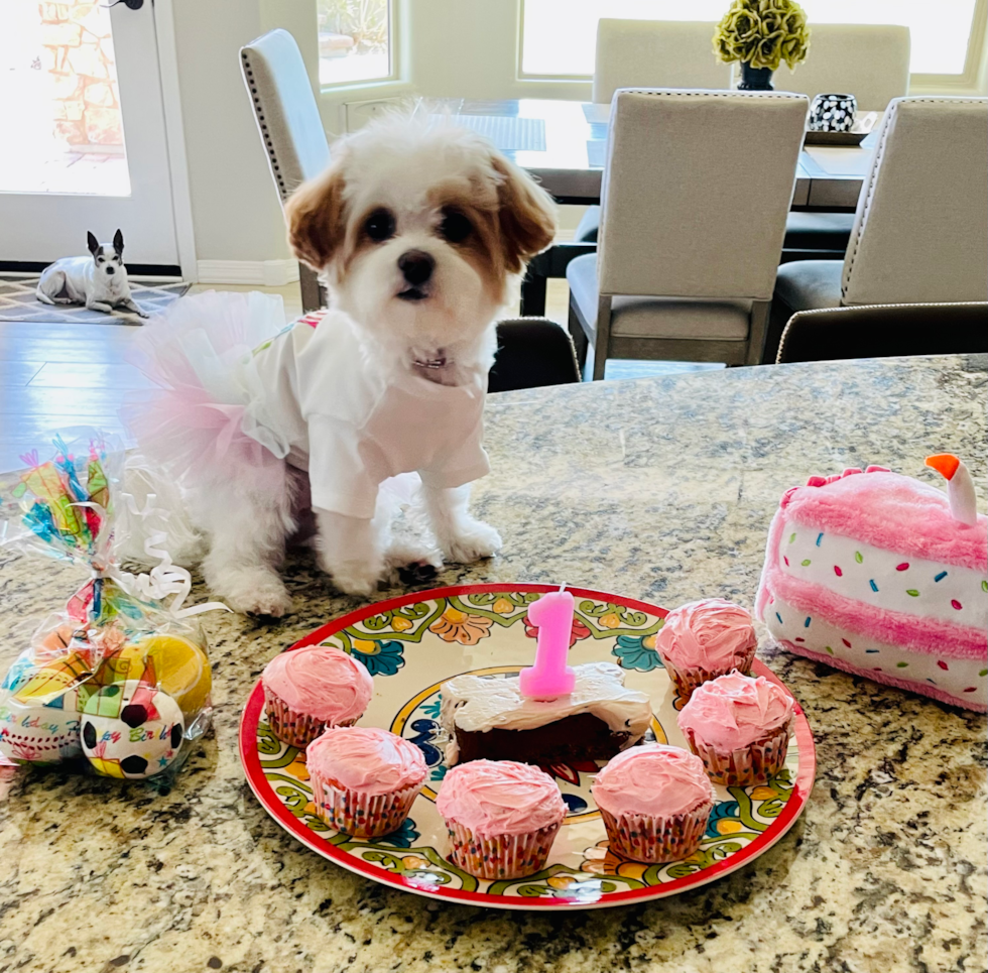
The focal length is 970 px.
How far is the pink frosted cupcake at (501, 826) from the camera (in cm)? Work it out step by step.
Edges: (437, 810), (567, 810)
Actual size: about 7.9 cm
Size in pixels = 567 - 437 = 130 px
Distance from the camera = focal length * actual size / size in pixels = 970 * 7.9 / 130 = 58.9 cm
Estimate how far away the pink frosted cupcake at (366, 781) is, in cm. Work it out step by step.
Edges: (306, 768), (428, 768)
Actual size: about 7.7 cm
Size in pixels = 428 - 306 = 122 px
Distance from the camera = focal length * actual size / size in pixels = 970 * 7.7 / 122 = 61.2 cm
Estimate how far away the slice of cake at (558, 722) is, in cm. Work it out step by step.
Edges: (441, 725), (650, 703)
Actual size: about 15.0 cm
Size in pixels = sqrt((650 - 441)^2 + (725 - 703)^2) = 210 px
Distance from the camera = focal length * actual size / size in pixels = 970 * 15.0 / 210 = 69.3 cm
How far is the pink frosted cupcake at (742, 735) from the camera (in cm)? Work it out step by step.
Edges: (677, 722), (791, 722)
Actual size: about 7.9 cm
Size in pixels = 791 - 677 = 114 px
Distance from the camera = focal length * actual size / size in pixels = 970 * 7.9 / 114 = 67.2 cm
